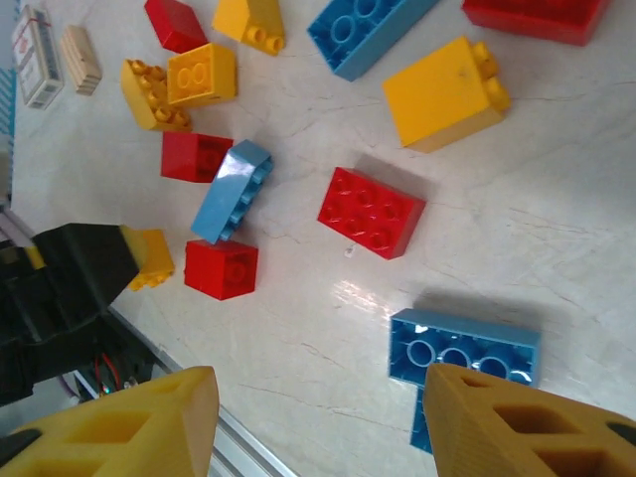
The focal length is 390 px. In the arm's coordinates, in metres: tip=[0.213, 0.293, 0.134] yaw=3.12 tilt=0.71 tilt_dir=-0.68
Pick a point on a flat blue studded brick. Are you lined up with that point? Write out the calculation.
Flat blue studded brick: at (462, 348)
Spot straight below the gripper: (457, 298)
Error right in the image ≈ 0.007 m
Error up in the image ≈ -0.019 m
Image right, in the arm's axes = (cos(yaw), sin(yaw)) = (cos(3.12), sin(3.12)) = (-1.000, 0.022)
Image up, in the arm's axes = (-sin(yaw), cos(yaw)) = (-0.022, -1.000)
Move = error right * image right + error up * image up = 0.007 * (-1.000, 0.022) + (-0.019) * (-0.022, -1.000) = (-0.007, 0.019) m
Goal = tip + move = (0.213, 0.293) + (-0.007, 0.019) = (0.206, 0.312) m
Length of the move = sqrt((-0.007)^2 + 0.019^2) = 0.02025 m
Lined up (within 0.02 m)? 0.02025 >= 0.02, so no
